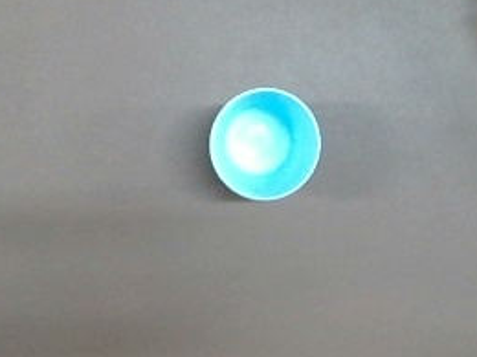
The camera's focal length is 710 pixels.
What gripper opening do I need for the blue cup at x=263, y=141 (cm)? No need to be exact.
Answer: 8 cm
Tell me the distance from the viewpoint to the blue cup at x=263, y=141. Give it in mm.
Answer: 560 mm
